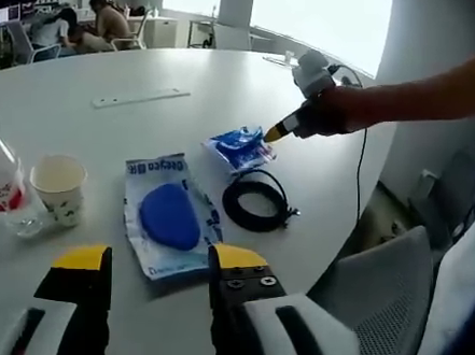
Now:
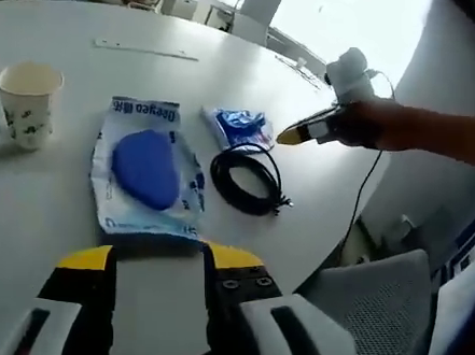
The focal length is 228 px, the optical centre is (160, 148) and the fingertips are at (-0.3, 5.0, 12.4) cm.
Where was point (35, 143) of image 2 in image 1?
[75, 220]
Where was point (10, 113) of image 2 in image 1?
[49, 204]
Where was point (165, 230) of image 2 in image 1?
[195, 266]
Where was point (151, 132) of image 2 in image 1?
[166, 186]
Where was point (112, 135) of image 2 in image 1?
[135, 197]
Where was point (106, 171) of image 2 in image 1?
[138, 230]
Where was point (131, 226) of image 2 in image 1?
[168, 269]
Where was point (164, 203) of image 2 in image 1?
[190, 244]
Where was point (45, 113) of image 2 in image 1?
[79, 198]
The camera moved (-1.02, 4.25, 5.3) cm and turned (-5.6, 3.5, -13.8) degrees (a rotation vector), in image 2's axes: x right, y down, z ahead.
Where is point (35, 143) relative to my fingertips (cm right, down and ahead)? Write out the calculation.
Same point in image 1: (75, 220)
Lens distortion: too large to triangulate
Estimated depth ≈ 21.9 cm
Right of the camera ≈ -13.5 cm
Down from the camera ≈ -0.5 cm
From the fingertips = (right, down, depth) - fingertips = (-13.5, -0.5, 21.9) - (-0.3, 5.0, 12.4) = (-13.2, -5.5, 9.5) cm
Would the fingertips close on that exact spot? no
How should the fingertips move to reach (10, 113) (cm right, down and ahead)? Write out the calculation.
Same point in image 1: (49, 204)
Lens distortion: too large to triangulate
Estimated depth ≈ 18.4 cm
Right of the camera ≈ -14.6 cm
Down from the camera ≈ -3.4 cm
From the fingertips = (right, down, depth) - fingertips = (-14.6, -3.4, 18.4) - (-0.3, 5.0, 12.4) = (-14.3, -8.4, 6.0) cm
Would the fingertips close on that exact spot? no
